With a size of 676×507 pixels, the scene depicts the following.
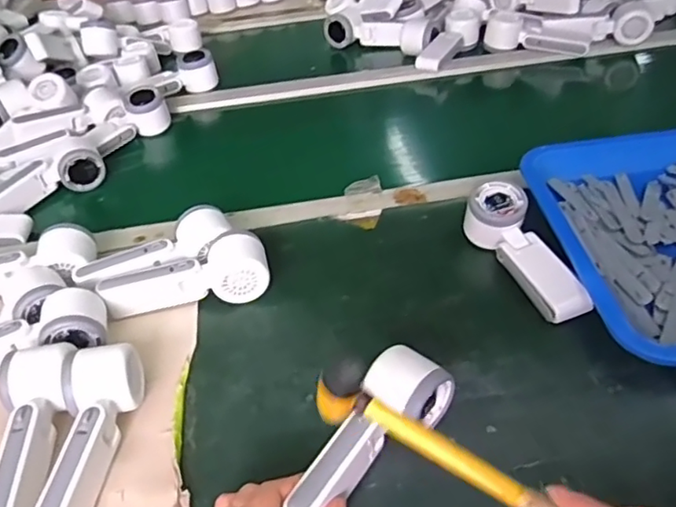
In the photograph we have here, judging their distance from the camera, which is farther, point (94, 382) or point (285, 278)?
point (285, 278)

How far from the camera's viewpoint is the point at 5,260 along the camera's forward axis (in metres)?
0.606

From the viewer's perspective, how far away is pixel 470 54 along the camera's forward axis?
1.032 meters

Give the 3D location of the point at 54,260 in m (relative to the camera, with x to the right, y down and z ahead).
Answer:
(-0.292, 0.008, 0.597)

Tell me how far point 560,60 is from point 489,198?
505 mm

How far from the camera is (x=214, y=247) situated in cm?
59.3

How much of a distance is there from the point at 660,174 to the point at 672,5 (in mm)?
566

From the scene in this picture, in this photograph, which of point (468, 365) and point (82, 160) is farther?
point (82, 160)

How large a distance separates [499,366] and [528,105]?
111.7cm

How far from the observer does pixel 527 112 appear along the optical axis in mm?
1484

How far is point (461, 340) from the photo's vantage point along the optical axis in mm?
534

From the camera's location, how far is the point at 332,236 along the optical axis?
0.667 m

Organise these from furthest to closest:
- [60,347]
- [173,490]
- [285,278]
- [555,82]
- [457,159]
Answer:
[457,159], [555,82], [285,278], [60,347], [173,490]

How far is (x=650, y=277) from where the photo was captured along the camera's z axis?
557mm

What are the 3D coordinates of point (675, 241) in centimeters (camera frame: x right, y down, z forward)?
(34.5, -1.1, 60.9)

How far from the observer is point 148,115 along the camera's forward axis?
87.7 cm

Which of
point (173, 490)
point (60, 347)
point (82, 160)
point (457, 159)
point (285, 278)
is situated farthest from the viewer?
point (457, 159)

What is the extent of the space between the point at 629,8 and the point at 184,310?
0.848m

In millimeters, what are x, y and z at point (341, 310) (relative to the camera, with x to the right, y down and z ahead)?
(3, 57, 574)

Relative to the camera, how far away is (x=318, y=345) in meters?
0.542

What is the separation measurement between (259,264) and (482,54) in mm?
650

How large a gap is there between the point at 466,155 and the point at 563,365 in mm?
1266
